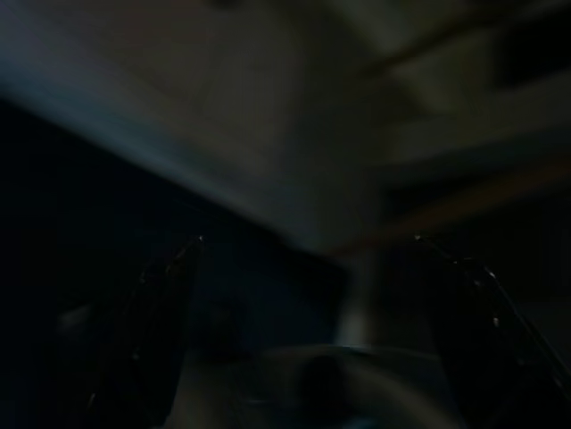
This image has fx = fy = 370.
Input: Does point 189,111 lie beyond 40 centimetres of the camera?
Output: yes
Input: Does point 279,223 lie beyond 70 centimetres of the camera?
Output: yes
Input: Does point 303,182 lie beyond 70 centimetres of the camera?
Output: yes
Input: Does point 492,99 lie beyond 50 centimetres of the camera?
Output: yes
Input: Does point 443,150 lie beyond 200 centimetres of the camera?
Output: no
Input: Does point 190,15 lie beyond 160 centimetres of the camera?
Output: no
